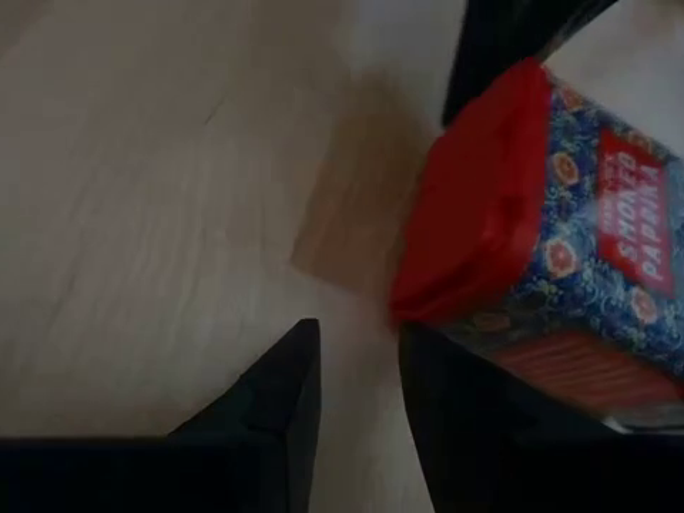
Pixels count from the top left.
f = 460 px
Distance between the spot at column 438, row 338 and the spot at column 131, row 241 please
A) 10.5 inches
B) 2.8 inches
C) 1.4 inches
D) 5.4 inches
B
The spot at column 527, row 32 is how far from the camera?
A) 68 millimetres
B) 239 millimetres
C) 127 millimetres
C
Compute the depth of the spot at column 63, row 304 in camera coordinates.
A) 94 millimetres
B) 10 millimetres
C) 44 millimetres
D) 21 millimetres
A
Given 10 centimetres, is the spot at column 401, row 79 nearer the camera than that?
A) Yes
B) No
B
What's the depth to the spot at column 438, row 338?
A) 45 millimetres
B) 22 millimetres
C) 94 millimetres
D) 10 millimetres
C
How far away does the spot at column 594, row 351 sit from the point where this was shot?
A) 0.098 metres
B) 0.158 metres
A
